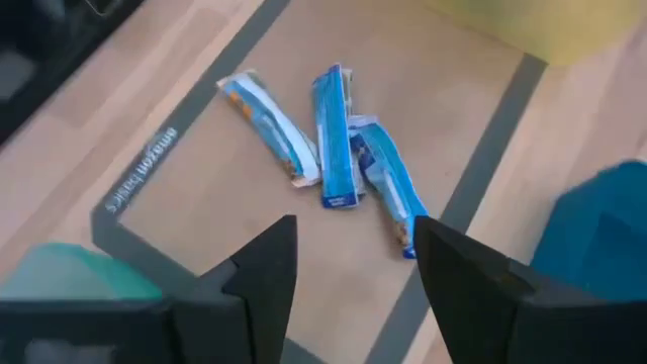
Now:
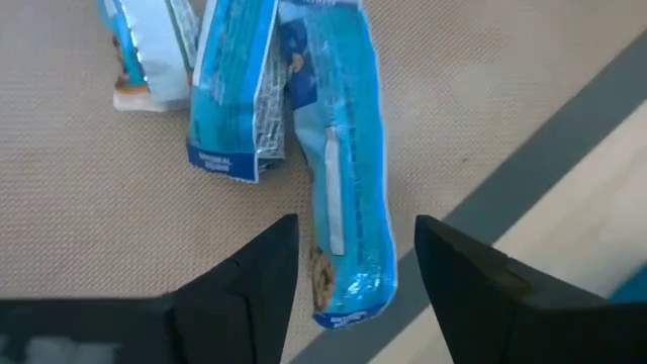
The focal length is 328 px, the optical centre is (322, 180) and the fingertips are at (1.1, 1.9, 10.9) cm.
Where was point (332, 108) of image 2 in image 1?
[382, 162]
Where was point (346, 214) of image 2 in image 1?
[403, 200]
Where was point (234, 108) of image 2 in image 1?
[342, 173]
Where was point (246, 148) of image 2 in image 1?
[350, 189]
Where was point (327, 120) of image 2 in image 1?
[382, 167]
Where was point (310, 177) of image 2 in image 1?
[379, 197]
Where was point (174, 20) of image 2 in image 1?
[309, 148]
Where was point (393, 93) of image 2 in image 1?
[404, 152]
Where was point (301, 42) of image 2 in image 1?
[361, 142]
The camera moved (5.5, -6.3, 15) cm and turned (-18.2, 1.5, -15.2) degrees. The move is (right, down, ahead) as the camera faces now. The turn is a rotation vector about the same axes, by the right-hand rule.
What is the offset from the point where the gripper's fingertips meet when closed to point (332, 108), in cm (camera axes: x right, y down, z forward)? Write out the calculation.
Match in image 1: (382, 162)
Lens distortion: small
With the camera's turn undone = (382, 162) rotated by (18.2, -1.5, 15.2) degrees = (394, 70)
Disparity in x = 394 − 332 = 62 px
Pixels from centre = 394 − 322 = 72 px
Depth = (focal length × move right − pixels from centre × move ahead) / disparity = (328 × 5.5 − 72 × 15) / 62 = (1804 − 1080) / 62 = 724 / 62 = 11.7 cm
Right of the camera = (x − centre x) × depth / focal length = (332 − 322) × 11.7 / 328 = 0.4 cm
Down from the camera = (y − centre y) × depth / focal length = (108 − 180) × 11.7 / 328 = -2.6 cm
Offset = (right, down, depth) − fingertips = (0.4, -2.6, 11.7) − (1.1, 1.9, 10.9) = (-0.7, -4.5, 0.8) cm
Is that point where the fingertips would close? no
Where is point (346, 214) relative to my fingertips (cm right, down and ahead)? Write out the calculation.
Match in image 1: (403, 200)
Lens distortion: small
With the camera's turn undone = (403, 200) rotated by (18.2, -1.5, 15.2) degrees = (401, 116)
Disparity in y = 116 − 214 = -98 px
Pixels from centre = 116 − 180 = -64 px
Depth = (focal length × move down − pixels from centre × move ahead) / disparity = (328 × (-6.3) − (-64) × 15) / (-98) = (-2066.4 − (-960)) / (-98) = -1106.4 / (-98) = 11.3 cm
Right of the camera = (x − centre x) × depth / focal length = (346 − 322) × 11.3 / 328 = 0.8 cm
Down from the camera = (y − centre y) × depth / focal length = (214 − 180) × 11.3 / 328 = 1.2 cm
Offset = (right, down, depth) − fingertips = (0.8, 1.2, 11.3) − (1.1, 1.9, 10.9) = (-0.3, -0.7, 0.4) cm
Is that point where the fingertips would close? maybe
